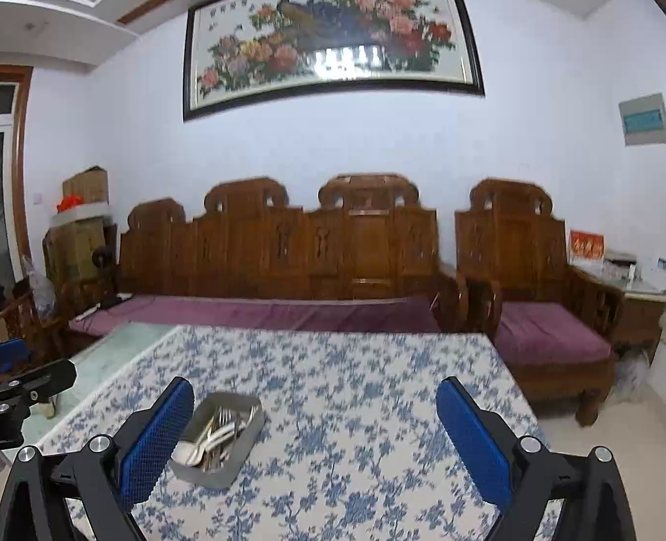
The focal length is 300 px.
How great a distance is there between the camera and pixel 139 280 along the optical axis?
177.5 cm

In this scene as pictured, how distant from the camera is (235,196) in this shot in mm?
1647

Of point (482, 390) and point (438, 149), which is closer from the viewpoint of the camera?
point (482, 390)

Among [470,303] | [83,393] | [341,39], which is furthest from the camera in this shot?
[341,39]

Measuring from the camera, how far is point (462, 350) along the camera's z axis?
780 mm

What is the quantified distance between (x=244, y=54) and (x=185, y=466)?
2.009m

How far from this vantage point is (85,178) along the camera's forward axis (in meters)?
1.583

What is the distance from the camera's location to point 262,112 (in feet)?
5.058

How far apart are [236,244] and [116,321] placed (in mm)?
831

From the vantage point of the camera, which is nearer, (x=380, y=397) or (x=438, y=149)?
(x=380, y=397)

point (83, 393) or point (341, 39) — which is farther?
point (341, 39)

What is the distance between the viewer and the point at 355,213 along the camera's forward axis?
1.556m

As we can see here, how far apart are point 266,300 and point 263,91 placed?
121.6 centimetres

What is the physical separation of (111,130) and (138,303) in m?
1.436

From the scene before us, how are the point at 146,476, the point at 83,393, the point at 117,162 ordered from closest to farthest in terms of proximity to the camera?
the point at 146,476
the point at 83,393
the point at 117,162

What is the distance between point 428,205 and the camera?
1.516 metres

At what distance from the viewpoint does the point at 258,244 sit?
1.636 meters

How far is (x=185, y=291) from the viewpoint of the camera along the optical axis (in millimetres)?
1708

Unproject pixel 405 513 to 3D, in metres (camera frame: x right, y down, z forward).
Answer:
(0.112, 0.346, 0.320)

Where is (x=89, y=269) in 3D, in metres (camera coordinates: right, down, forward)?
(-1.659, -0.053, 1.566)

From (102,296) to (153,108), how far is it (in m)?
1.380

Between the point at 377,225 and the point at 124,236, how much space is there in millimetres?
1759

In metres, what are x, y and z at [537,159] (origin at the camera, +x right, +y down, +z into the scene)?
(1.165, -0.656, 1.334)
